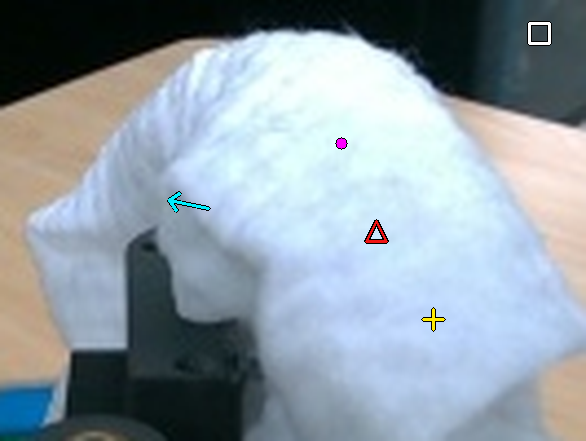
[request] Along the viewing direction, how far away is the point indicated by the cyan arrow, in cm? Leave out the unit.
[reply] 8.7
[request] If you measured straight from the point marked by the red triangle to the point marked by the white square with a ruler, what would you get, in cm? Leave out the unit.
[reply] 179.4
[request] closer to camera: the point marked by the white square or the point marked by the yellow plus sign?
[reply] point marked by the yellow plus sign
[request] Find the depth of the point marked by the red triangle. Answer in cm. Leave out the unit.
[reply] 7.4
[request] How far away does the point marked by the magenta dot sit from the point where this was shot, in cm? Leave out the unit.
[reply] 7.9
